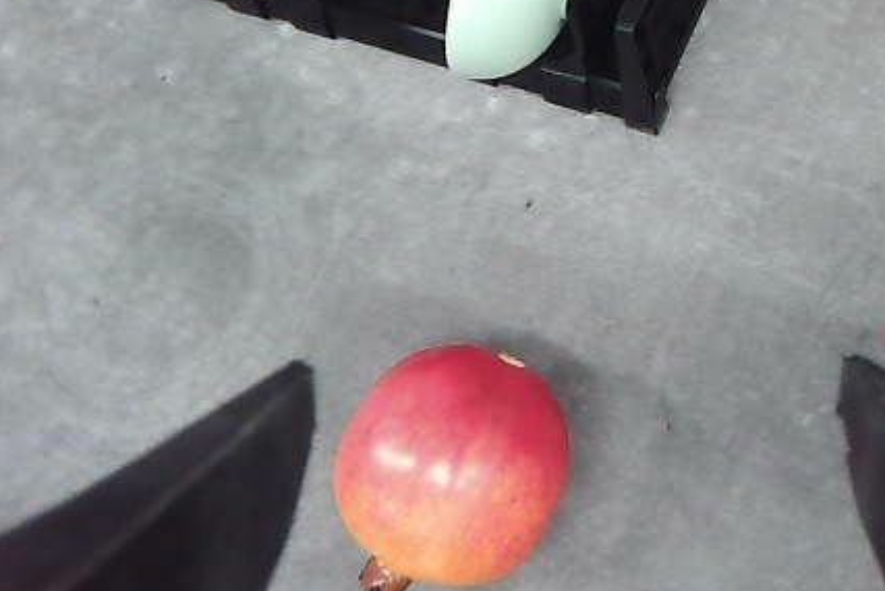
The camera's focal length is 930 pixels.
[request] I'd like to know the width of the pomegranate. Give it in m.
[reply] Approximately 0.079 meters
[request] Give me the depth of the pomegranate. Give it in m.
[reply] Approximately 0.297 meters
